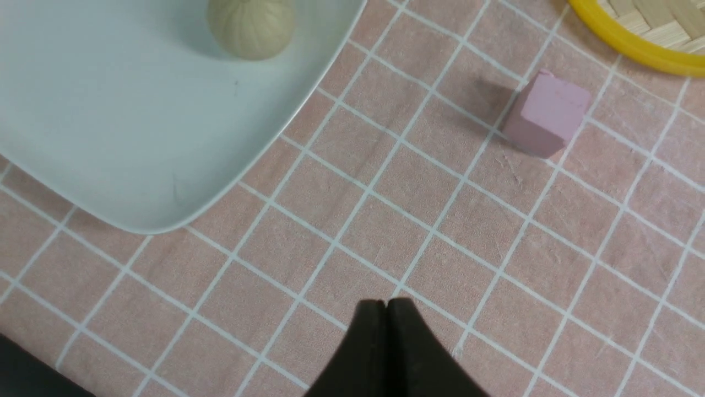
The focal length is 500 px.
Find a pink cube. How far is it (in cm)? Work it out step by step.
Pixel: (549, 109)
Edge pixels: (528, 152), (564, 81)
Apparent size = √((564 - 528)² + (152 - 81)²) = 80 px
True size ≈ 4.8 cm
Distance = focal length × true size / apparent size = 500 × 4.8 / 80 = 30.0 cm
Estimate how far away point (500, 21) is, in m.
0.35
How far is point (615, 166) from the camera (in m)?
0.33
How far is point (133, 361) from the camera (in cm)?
29.6
